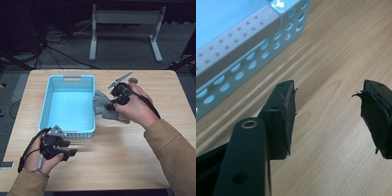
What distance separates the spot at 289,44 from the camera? Its depth is about 191 mm.
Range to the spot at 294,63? Maybe 191 mm.
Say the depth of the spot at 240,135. 70 mm.
